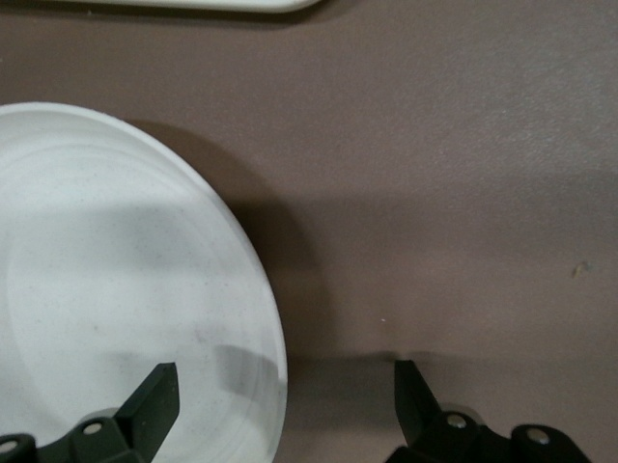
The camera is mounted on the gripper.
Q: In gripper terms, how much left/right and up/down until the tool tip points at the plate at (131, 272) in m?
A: 0.070 m left, 0.041 m up.
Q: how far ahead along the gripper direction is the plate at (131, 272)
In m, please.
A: 0.009 m.
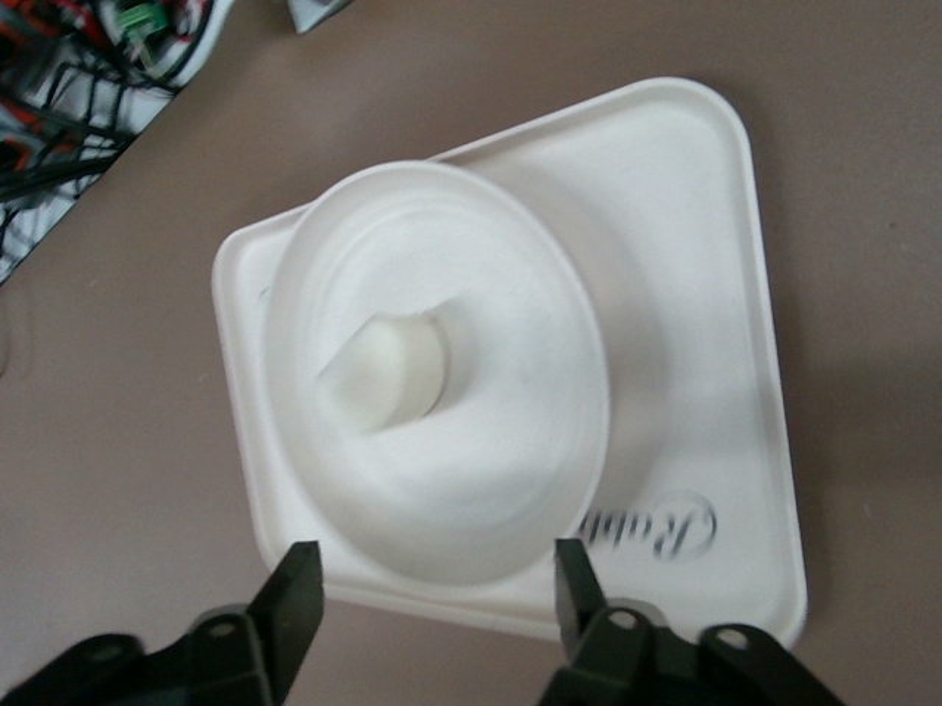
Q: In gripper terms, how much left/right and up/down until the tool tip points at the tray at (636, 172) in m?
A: 0.074 m right, 0.123 m up.
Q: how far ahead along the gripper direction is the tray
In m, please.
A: 0.071 m.
